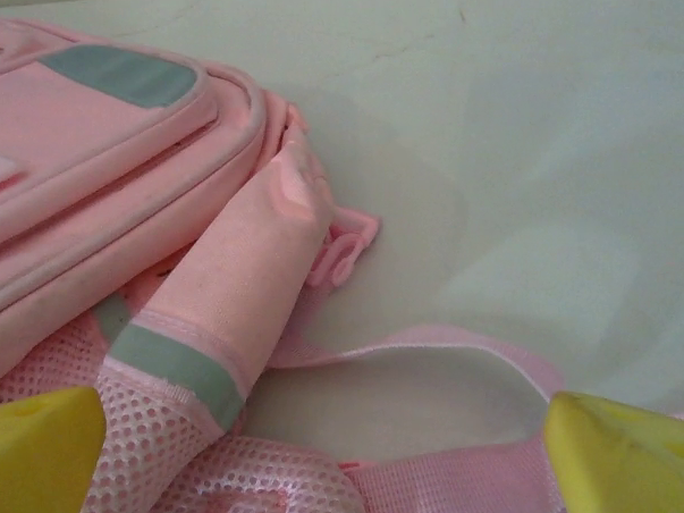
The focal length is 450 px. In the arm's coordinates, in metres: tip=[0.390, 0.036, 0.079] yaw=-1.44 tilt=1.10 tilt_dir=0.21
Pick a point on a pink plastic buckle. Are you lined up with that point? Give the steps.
Pink plastic buckle: pixel (352, 233)
Going straight down, the gripper lands at: (348, 461)
Error right in the image: about 0.004 m
Error up in the image: about 0.092 m
Image right, in the arm's axes = (cos(yaw), sin(yaw)) = (cos(-1.44), sin(-1.44)) = (0.130, -0.991)
Image up, in the arm's axes = (-sin(yaw), cos(yaw)) = (0.991, 0.130)
Move = error right * image right + error up * image up = 0.004 * (0.130, -0.991) + 0.092 * (0.991, 0.130) = (0.092, 0.008) m
Target = tip + move = (0.390, 0.036) + (0.092, 0.008) = (0.482, 0.044) m
Length of the move = sqrt(0.092^2 + 0.008^2) = 0.092 m
Lined up (within 0.02 m)? 0.092 >= 0.02, so no
